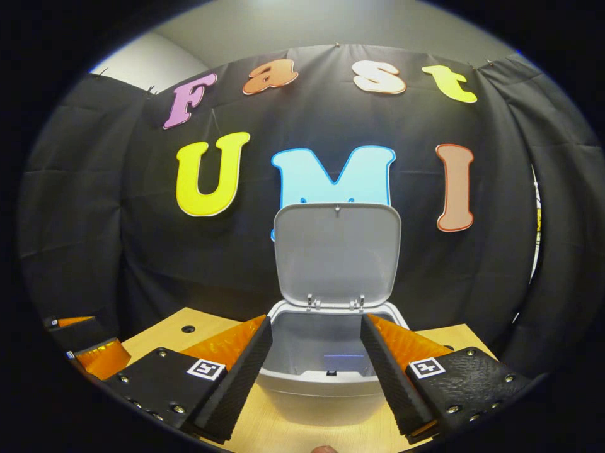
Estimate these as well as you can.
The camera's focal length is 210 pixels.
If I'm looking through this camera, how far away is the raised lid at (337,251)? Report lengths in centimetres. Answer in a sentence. It's roughly 29.7 cm from the lens.
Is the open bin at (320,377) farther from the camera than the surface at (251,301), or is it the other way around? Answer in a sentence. The farther one is the surface at (251,301).
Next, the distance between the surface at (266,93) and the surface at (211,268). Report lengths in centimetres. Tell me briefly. About 70.6 cm, straight-line.
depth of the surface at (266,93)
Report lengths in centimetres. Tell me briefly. 54.1 cm.
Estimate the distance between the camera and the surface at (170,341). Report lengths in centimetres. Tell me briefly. Close to 47.6 cm.
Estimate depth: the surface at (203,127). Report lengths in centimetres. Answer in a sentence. It's 59.3 cm away.
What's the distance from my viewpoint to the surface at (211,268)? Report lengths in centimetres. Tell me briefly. 62.7 cm or so.
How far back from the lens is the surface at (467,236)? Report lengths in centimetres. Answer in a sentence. It's roughly 46.2 cm from the lens.
